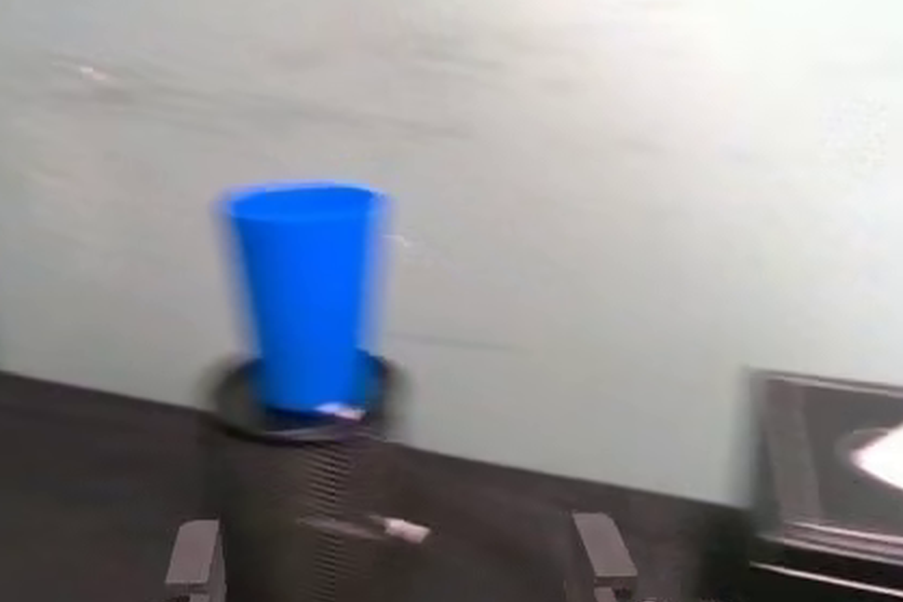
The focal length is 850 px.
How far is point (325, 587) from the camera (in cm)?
34.0
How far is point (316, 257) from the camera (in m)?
0.309
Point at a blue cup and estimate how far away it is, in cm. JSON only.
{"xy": [307, 236], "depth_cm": 30.5}
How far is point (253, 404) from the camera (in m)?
0.344
